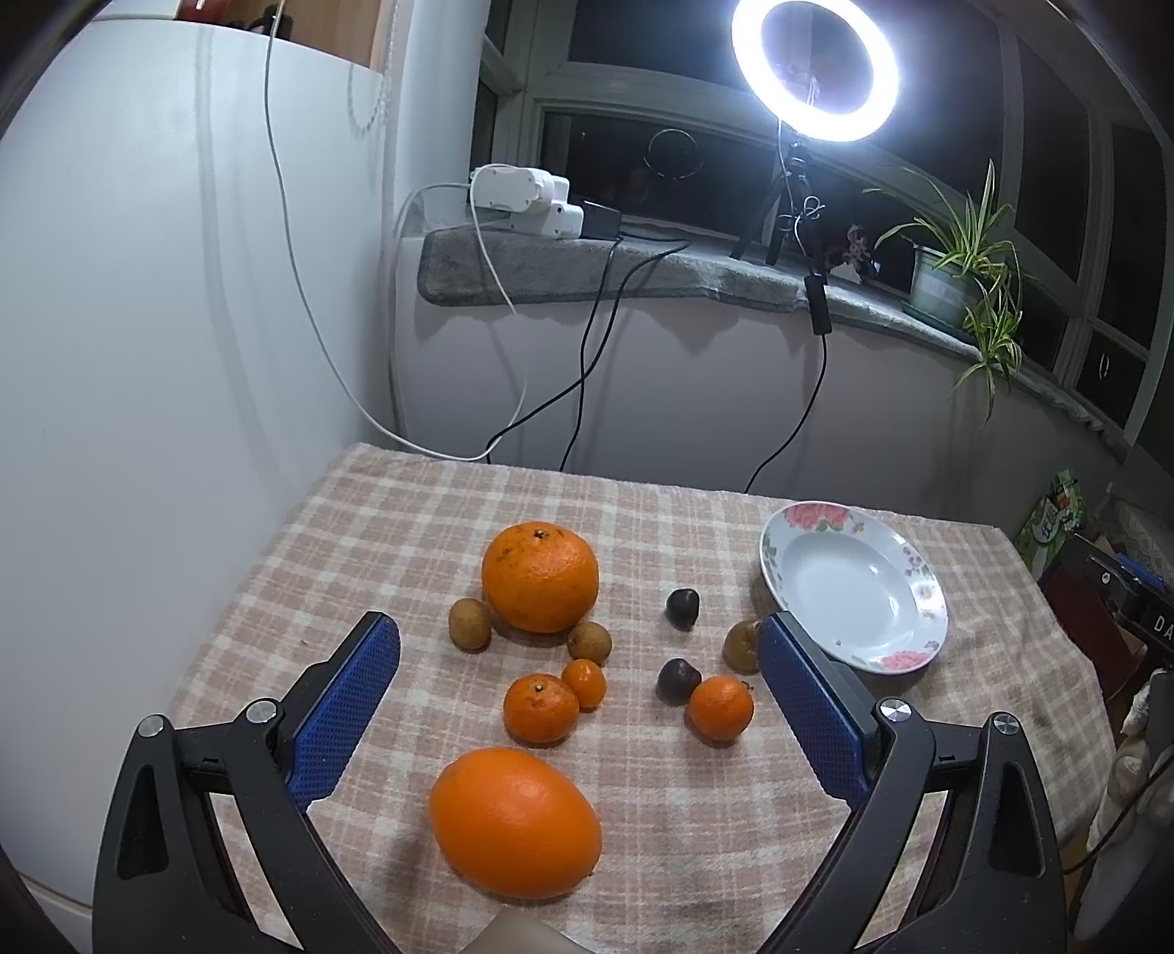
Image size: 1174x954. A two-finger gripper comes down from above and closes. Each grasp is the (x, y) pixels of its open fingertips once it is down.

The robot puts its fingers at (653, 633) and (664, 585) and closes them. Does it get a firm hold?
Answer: No

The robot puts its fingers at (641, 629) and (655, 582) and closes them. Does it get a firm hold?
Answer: No

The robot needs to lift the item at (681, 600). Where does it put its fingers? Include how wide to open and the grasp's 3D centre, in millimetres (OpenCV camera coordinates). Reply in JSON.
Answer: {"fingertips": [[667, 649], [690, 580]], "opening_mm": 65, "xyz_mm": [68, 84, 291]}

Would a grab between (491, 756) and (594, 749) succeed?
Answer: No

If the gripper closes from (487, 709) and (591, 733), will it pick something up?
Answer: Yes

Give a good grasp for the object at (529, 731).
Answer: [[484, 708], [597, 719]]

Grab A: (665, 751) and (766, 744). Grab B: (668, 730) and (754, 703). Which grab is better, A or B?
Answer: B

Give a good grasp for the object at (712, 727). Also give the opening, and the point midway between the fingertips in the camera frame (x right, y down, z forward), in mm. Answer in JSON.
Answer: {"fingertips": [[661, 715], [762, 717]], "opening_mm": 63, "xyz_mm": [77, 130, 225]}

